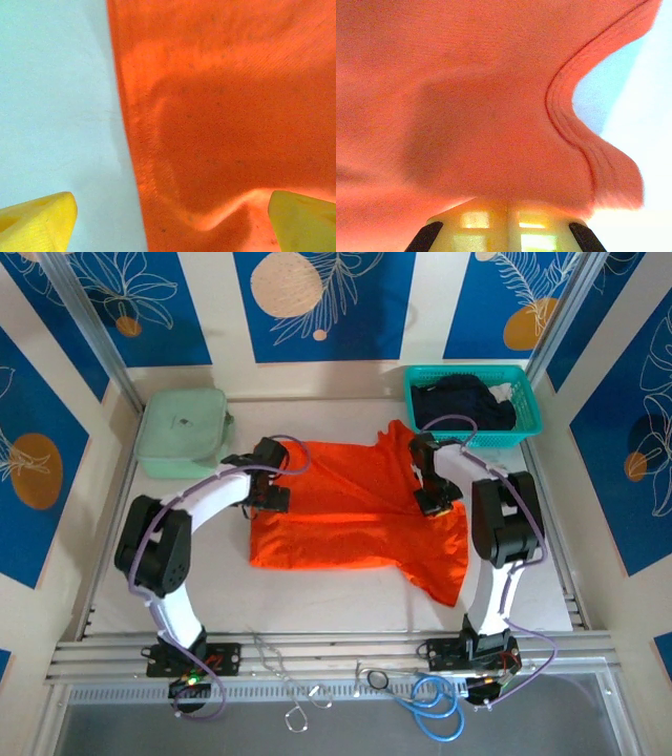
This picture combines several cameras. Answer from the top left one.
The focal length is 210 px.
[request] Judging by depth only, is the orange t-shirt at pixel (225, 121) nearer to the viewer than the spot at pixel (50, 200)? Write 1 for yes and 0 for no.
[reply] 0
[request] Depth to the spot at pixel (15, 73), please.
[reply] About 15.6 cm
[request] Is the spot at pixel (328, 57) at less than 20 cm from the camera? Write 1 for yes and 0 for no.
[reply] 1
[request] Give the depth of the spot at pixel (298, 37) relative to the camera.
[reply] About 12.2 cm
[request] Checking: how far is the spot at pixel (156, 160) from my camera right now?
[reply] About 14.3 cm
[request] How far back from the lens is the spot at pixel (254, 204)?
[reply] About 13.6 cm
